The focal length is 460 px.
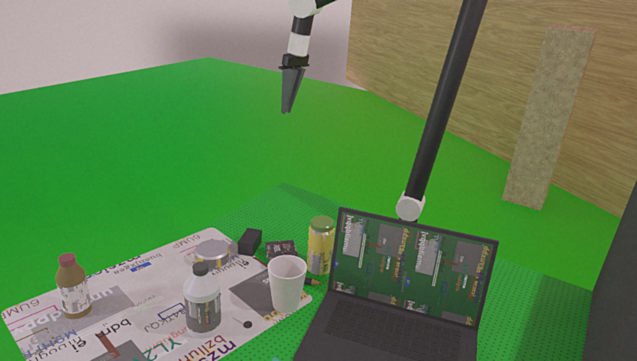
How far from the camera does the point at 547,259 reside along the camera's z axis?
254.3cm

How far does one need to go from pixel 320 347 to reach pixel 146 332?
1.147 feet

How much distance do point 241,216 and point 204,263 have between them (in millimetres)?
465

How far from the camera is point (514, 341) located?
0.959 m

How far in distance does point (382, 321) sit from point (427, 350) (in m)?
0.108

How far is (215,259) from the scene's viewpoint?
110.0cm

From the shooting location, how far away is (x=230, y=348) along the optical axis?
35.24 inches

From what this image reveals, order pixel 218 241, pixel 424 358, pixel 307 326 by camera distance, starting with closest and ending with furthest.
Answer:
1. pixel 424 358
2. pixel 307 326
3. pixel 218 241

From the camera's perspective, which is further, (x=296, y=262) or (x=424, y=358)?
(x=296, y=262)

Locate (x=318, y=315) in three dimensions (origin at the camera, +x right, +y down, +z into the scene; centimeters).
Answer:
(0.1, 28.5, 97.6)

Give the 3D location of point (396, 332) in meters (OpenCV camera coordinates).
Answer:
(0.161, 0.311, 0.944)

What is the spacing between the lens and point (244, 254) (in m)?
1.172

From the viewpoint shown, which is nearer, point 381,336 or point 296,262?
point 381,336

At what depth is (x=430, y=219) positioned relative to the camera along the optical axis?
9.395 ft

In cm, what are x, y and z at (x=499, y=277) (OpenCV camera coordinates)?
(45.3, 24.3, 115.2)

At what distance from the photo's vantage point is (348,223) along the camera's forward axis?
99.8 cm

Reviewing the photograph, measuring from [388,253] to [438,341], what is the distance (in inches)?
7.85

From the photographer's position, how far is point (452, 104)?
102.3 cm

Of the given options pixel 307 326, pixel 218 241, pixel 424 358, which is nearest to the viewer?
pixel 424 358

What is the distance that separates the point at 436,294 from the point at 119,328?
25.68 inches

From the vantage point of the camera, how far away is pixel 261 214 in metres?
1.362

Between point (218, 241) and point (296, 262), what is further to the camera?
point (218, 241)

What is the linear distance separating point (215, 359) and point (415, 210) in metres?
0.569
